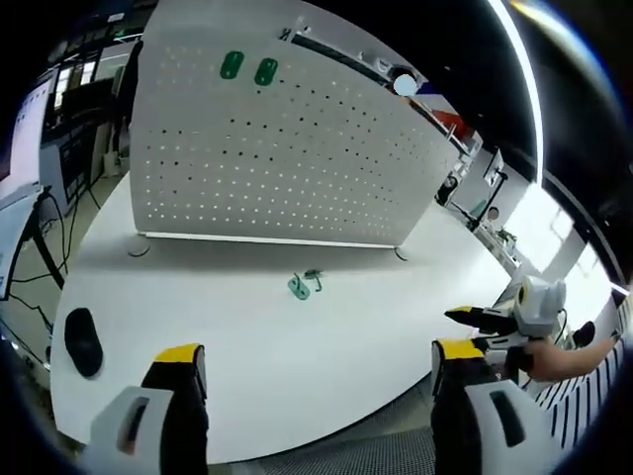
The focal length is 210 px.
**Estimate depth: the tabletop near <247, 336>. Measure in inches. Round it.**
11

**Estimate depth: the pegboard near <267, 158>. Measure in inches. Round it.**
12

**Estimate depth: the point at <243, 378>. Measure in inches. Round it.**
9

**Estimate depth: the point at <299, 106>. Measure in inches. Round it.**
11

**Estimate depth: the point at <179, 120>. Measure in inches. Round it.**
8

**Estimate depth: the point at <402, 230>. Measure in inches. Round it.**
23

